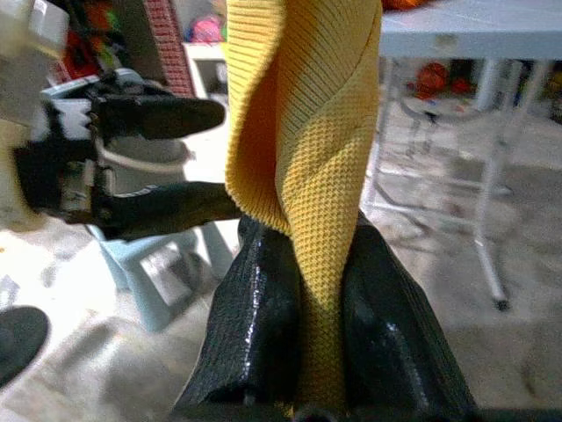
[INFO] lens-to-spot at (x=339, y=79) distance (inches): 2.5
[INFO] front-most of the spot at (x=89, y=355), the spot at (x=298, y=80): spot at (x=298, y=80)
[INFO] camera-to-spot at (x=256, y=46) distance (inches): 2.5
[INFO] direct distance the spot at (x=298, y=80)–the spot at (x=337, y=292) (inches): 1.5
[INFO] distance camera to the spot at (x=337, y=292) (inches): 2.5
